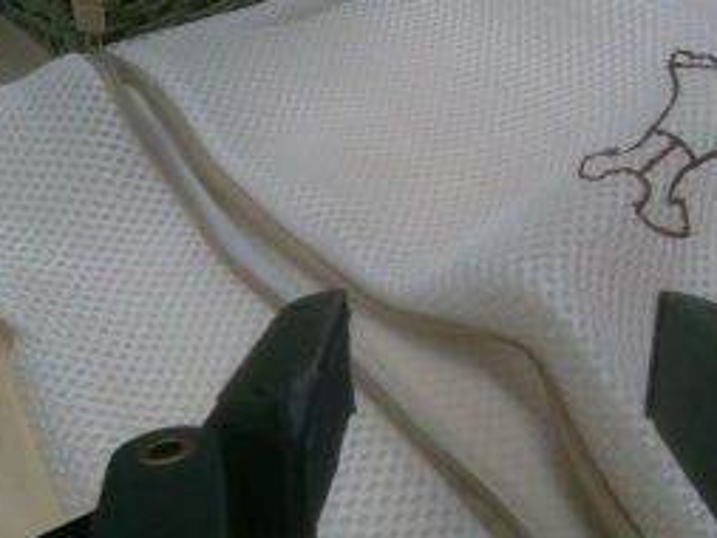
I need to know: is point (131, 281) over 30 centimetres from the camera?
no
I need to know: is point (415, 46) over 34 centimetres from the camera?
no
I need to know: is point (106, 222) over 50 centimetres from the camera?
no
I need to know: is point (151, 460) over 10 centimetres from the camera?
no
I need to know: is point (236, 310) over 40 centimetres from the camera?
no
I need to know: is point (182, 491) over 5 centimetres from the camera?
yes
